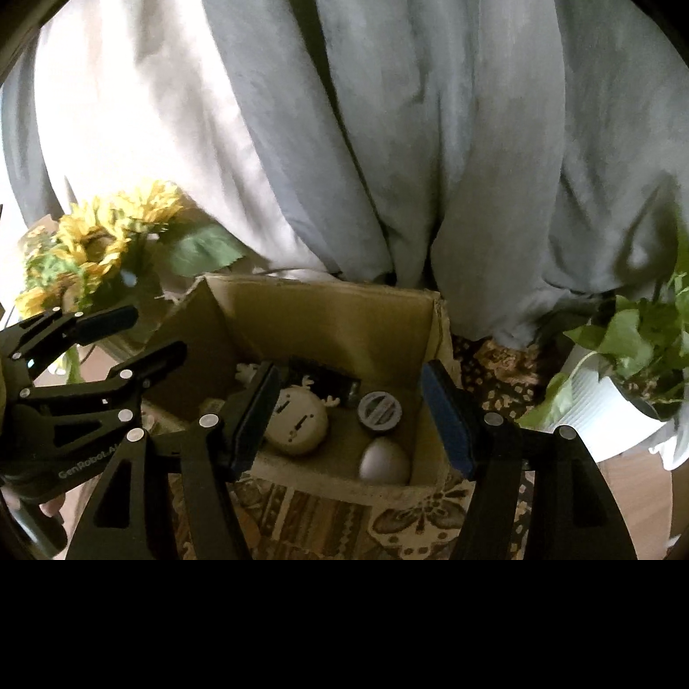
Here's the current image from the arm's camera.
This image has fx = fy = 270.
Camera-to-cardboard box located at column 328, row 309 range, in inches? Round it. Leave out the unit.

9

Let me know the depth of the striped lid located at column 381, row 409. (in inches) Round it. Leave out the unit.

10

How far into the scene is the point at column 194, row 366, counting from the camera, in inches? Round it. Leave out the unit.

9

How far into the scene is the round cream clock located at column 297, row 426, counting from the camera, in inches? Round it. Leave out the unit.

9

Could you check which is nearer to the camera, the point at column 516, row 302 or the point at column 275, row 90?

point at column 275, row 90

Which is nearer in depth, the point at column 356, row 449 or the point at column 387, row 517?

point at column 387, row 517

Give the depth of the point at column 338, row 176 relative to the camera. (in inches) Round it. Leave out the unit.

8

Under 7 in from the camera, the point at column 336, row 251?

nope

